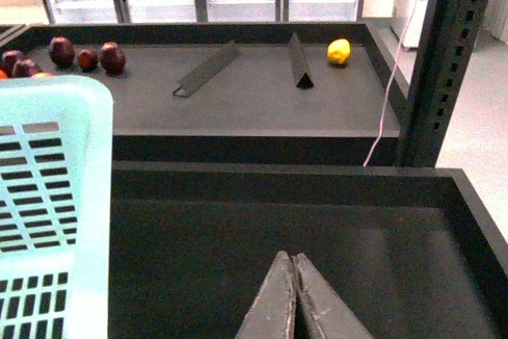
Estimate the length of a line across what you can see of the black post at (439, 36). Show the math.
Physical span ≈ 7.7 cm
Edges: (422, 31), (473, 48)
Apparent span = √((473 - 422)² + (48 - 31)²) = 54 px
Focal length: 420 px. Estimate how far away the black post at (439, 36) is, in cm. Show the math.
Distance = focal length · physical span / apparent span = 420 · 7.7 / 54 = 59.9 cm
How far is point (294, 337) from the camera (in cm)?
9.0
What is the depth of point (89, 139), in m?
0.263
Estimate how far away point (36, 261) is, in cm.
43.0
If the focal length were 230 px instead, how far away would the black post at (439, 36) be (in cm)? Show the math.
Distance = focal length · physical span / apparent span = 230 · 7.7 / 54 = 32.8 cm
